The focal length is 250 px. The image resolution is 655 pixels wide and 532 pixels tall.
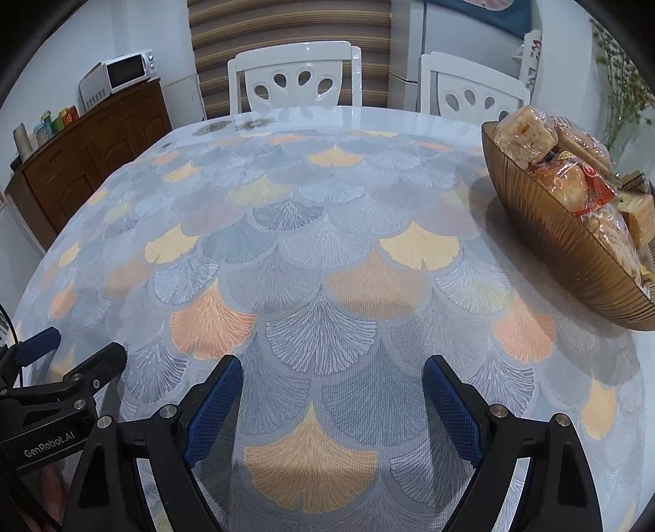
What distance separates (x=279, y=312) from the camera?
5.30 inches

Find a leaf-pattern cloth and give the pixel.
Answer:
(327, 228)

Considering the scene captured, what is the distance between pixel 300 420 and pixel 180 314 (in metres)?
0.10

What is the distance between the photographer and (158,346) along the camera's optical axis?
121 millimetres

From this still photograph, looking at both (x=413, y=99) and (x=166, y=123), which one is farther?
(x=166, y=123)

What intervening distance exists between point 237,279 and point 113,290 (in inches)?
4.51

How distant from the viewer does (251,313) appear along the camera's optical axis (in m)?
0.14

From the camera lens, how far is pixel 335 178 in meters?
0.21

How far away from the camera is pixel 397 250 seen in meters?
0.16

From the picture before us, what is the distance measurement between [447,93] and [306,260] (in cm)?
65.1

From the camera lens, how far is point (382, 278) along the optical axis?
147mm

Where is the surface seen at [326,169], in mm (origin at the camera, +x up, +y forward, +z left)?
(117, 226, 2)

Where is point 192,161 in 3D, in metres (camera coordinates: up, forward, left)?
(0.171, 0.269, 0.182)

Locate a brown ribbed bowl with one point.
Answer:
(573, 262)

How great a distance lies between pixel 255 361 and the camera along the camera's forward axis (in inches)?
4.67

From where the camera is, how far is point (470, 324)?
0.12 meters

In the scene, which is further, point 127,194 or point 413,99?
point 413,99

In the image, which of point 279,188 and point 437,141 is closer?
point 279,188

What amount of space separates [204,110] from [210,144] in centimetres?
158.4
